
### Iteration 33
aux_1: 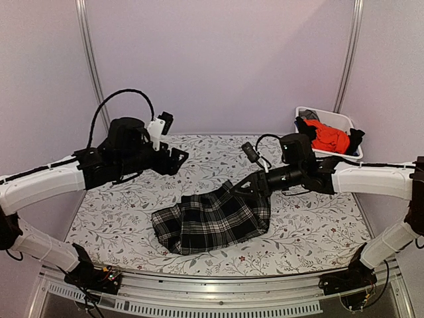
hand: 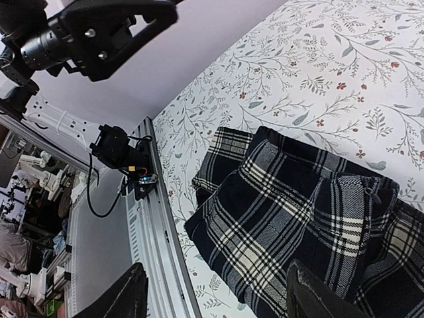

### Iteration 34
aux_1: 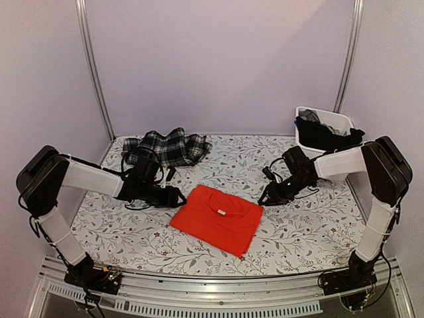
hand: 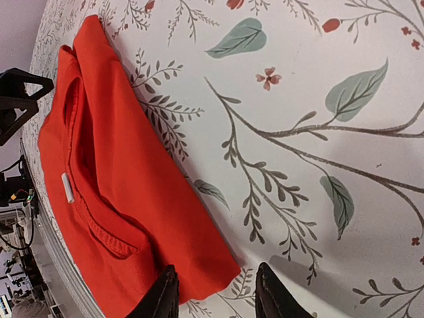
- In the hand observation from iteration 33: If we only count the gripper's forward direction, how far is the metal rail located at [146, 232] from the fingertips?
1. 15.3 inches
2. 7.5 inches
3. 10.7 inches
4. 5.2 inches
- 3. 10.7 inches
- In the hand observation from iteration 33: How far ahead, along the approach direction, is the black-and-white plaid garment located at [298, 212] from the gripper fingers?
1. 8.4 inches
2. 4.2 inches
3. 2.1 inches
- 2. 4.2 inches
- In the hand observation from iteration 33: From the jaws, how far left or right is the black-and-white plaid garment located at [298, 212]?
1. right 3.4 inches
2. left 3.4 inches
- 1. right 3.4 inches
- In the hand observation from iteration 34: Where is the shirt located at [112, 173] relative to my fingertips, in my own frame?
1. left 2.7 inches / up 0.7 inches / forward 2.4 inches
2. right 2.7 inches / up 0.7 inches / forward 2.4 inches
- 1. left 2.7 inches / up 0.7 inches / forward 2.4 inches
